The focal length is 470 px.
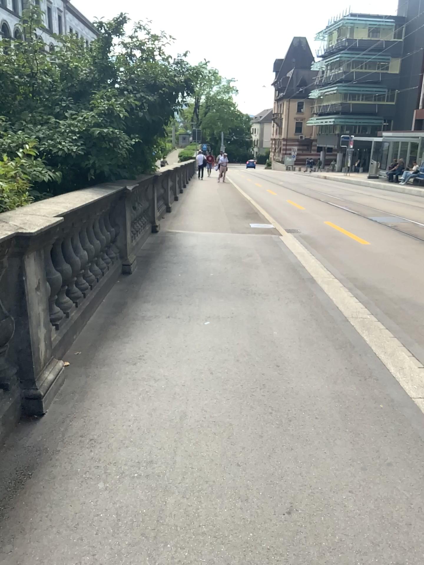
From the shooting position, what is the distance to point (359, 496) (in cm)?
211

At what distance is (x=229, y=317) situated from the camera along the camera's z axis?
168 inches

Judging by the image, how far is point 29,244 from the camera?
93.1 inches

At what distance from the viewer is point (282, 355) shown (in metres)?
3.59

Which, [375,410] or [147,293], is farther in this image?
[147,293]

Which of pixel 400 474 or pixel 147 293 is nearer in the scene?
pixel 400 474

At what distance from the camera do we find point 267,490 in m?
2.12

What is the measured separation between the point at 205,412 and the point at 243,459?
47cm

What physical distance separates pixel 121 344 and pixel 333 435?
1.77 m

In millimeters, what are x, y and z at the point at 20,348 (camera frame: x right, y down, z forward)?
(-994, 377, 2443)

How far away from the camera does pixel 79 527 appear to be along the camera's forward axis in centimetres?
187

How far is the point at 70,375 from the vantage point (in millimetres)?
3068

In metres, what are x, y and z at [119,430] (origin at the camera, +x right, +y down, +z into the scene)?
(-0.49, 0.83, 2.53)

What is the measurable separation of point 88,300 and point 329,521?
2601mm

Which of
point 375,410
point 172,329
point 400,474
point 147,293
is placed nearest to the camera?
point 400,474

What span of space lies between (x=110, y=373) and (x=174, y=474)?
1129 mm

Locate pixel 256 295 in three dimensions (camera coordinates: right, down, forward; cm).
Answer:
(46, 20, 485)

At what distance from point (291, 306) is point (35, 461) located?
2.90 m

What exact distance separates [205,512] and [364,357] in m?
2.11

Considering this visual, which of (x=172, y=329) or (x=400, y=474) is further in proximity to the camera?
(x=172, y=329)

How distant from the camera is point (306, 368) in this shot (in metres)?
3.41

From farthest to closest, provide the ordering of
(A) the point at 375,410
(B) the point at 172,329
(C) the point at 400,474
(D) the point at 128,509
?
(B) the point at 172,329 > (A) the point at 375,410 > (C) the point at 400,474 > (D) the point at 128,509

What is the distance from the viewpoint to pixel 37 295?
2.60m
